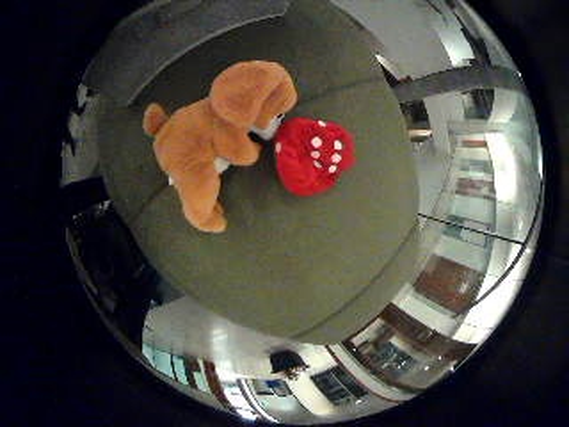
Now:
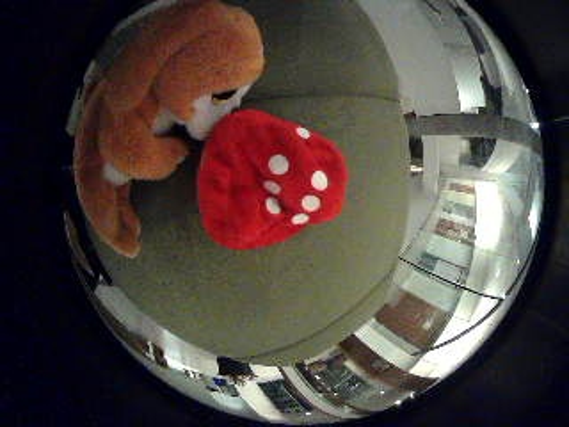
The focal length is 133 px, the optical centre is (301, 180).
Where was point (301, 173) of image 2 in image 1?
[328, 143]
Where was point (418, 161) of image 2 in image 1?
[425, 123]
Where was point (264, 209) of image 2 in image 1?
[314, 166]
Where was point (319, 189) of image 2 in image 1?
[338, 149]
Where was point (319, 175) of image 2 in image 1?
[337, 142]
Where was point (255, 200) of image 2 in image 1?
[309, 160]
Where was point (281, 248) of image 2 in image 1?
[321, 203]
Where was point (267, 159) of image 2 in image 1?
[310, 140]
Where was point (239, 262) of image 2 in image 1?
[295, 218]
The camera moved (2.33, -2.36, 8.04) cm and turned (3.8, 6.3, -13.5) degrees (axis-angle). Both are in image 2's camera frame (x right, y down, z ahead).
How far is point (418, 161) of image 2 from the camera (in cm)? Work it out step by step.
In image 1: (425, 123)
Lens distortion: too large to triangulate
Depth ≈ 480.8 cm
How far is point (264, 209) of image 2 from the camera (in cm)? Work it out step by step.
In image 1: (314, 166)
Lens distortion: small
With the camera's turn undone = (314, 166) rotated by (-3.8, -6.3, 13.5) degrees = (301, 177)
Disparity in x = 301 - 264 = 37 px
Pixels from centre = 301 - 301 = 0 px
Depth = (focal length × move right - pixels from centre × move ahead) / disparity = (133 × 2.33 - 0 × 8.04) / 37 = (309.89 - 0) / 37 = 309.89 / 37 = 8.4 cm
